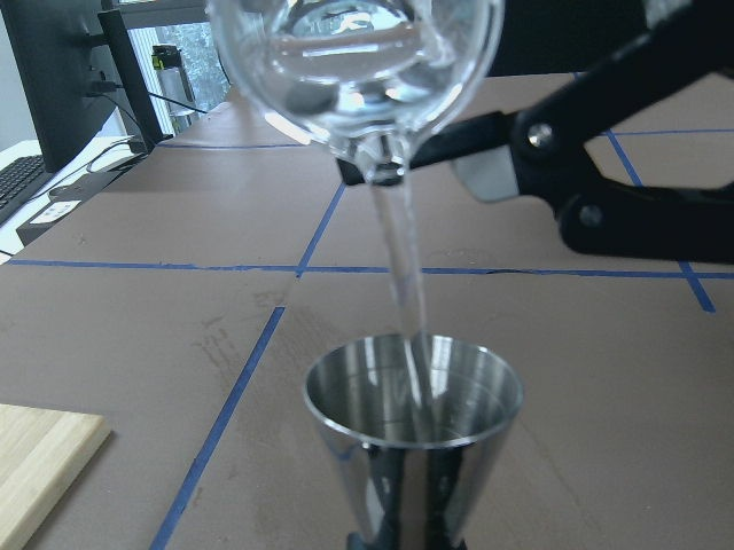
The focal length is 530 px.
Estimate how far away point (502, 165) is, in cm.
12.4
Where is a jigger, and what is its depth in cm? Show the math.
Pixel: (414, 489)
Opposite edges: (325, 442), (501, 442)
Size in the image = 501 - 325 = 176 px
Real size ≈ 6.4 cm
Depth = focal length * real size / size in the image = 530 * 6.4 / 176 = 19.3 cm
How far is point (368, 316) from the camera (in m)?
0.514
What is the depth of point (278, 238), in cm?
66.3
